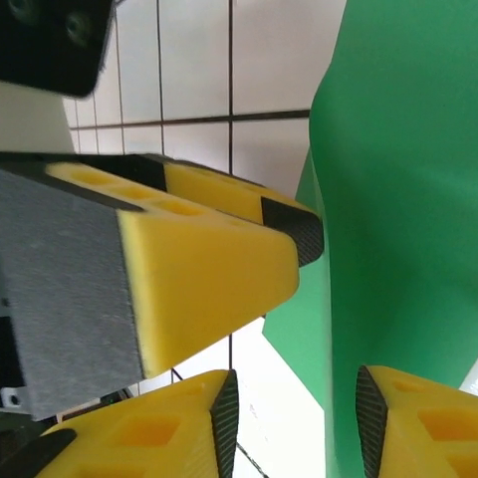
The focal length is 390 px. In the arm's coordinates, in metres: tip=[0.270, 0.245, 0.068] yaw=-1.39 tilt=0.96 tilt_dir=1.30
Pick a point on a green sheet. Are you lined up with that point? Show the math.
Green sheet: pixel (459, 119)
Where the gripper would land if lowered vertically: (435, 336)
Offset right in the image ≈ 0.009 m
Offset up in the image ≈ 0.066 m
Image right, in the arm's axes = (cos(yaw), sin(yaw)) = (cos(-1.39), sin(-1.39)) = (0.180, -0.984)
Image up, in the arm's axes = (-sin(yaw), cos(yaw)) = (0.984, 0.180)
Move = offset right * image right + offset up * image up = 0.009 * (0.180, -0.984) + 0.066 * (0.984, 0.180) = (0.067, 0.003) m
Target = tip + move = (0.270, 0.245) + (0.067, 0.003) = (0.337, 0.248) m
Distance to move = sqrt(0.067^2 + 0.003^2) = 0.067 m
Lined up (within 0.02 m)? 0.067 >= 0.02, so no
